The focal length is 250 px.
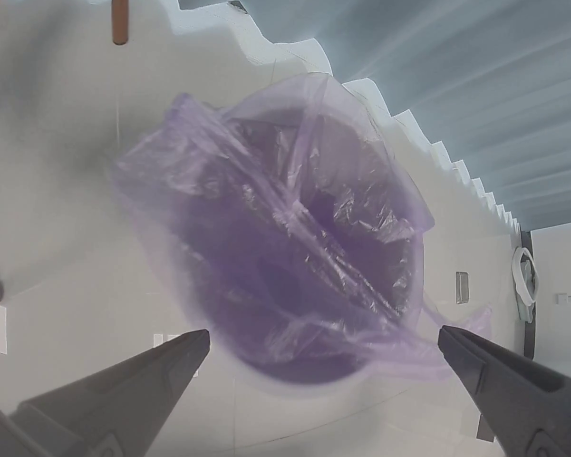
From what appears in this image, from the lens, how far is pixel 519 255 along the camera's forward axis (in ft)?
4.077

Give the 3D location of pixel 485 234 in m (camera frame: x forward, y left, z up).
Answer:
(0.984, -0.989, -0.045)

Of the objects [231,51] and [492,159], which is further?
[492,159]

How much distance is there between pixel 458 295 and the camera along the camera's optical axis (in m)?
0.738

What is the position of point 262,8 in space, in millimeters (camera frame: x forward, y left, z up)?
(390, 62, 442)

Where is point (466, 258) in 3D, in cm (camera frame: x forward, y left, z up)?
(81.6, -71.2, -13.2)

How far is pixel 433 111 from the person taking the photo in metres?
0.634

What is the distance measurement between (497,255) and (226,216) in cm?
151.9

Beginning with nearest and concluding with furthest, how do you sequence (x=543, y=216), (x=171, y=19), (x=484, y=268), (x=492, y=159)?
1. (x=171, y=19)
2. (x=492, y=159)
3. (x=484, y=268)
4. (x=543, y=216)

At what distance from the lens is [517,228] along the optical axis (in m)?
1.457

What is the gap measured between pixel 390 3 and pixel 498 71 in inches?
14.73

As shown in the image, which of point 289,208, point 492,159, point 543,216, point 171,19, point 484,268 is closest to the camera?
point 289,208

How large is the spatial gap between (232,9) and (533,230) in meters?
2.404

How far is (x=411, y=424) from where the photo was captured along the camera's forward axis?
52.2 centimetres

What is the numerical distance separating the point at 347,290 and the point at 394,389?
1.793 feet

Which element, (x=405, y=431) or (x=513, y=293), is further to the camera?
(x=513, y=293)

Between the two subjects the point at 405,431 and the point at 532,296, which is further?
the point at 532,296

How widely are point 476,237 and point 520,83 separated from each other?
70.4cm

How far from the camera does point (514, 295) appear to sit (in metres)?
1.194

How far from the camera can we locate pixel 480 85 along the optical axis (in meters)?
0.485

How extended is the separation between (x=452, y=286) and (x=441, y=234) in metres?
0.193

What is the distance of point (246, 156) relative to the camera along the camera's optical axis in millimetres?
139

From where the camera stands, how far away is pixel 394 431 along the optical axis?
48.8cm
